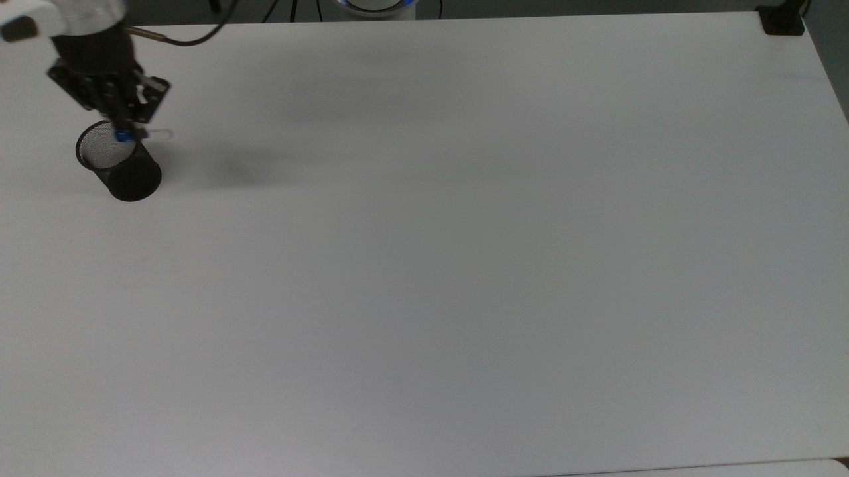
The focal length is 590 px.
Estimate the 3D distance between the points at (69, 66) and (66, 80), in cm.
6.6
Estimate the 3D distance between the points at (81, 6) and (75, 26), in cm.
2.3
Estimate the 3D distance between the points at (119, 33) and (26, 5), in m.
0.088
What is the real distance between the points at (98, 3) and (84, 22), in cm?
2.3
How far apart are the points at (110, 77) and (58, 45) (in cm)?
6.5
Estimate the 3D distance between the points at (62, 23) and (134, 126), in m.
0.176
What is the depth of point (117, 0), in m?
0.567
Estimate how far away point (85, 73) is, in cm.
60.4
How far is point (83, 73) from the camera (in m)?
0.604
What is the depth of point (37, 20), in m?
0.534
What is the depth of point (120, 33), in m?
0.598
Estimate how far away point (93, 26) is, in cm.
55.8
